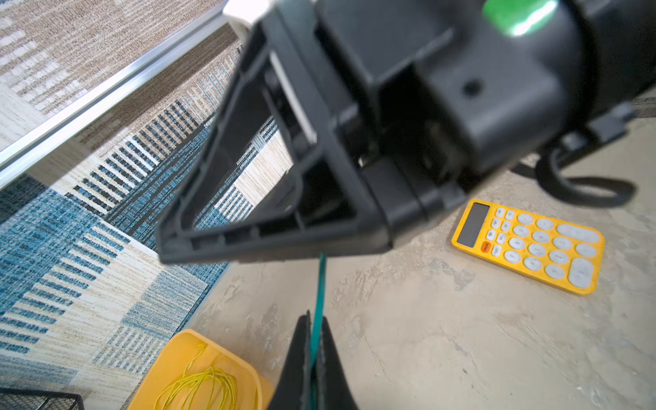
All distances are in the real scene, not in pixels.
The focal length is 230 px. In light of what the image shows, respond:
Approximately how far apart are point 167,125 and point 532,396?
2.149 ft

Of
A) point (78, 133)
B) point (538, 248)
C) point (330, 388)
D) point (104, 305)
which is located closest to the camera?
point (330, 388)

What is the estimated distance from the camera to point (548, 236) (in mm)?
292

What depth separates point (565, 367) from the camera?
0.231m

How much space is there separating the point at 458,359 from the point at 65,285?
60.7cm

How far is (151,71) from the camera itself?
0.387 metres

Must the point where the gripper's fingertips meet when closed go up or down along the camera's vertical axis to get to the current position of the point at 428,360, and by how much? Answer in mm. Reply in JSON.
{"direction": "down", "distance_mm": 135}

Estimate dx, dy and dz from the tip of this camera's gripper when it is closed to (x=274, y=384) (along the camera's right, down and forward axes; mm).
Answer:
(-60, 211, 250)

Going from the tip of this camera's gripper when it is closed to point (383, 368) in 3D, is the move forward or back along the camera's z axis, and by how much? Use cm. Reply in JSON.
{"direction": "forward", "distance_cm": 20.3}

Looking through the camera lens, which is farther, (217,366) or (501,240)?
(217,366)

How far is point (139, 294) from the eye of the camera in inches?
18.44

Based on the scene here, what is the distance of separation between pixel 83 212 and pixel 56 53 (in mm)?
232

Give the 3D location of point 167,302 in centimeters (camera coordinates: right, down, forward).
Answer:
(-32.6, 21.6, 50.7)

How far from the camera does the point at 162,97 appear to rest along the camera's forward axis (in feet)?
1.495

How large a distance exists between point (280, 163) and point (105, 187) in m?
0.395

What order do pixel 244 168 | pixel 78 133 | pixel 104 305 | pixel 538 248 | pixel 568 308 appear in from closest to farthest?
pixel 568 308
pixel 538 248
pixel 78 133
pixel 104 305
pixel 244 168

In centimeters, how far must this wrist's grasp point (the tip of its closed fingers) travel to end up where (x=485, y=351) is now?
28.4

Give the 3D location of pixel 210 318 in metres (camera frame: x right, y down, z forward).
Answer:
(-0.220, 0.237, 0.485)

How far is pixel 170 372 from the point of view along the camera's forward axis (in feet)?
1.324

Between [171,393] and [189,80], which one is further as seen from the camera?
[189,80]

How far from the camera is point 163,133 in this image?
466 millimetres

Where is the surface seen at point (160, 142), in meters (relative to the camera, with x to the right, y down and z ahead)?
(-0.312, -0.105, 0.465)

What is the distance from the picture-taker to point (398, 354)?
11.78 inches

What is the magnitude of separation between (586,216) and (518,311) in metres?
0.155

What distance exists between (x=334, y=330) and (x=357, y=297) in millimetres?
58

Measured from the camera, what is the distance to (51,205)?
366 mm

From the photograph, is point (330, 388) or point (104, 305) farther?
point (104, 305)
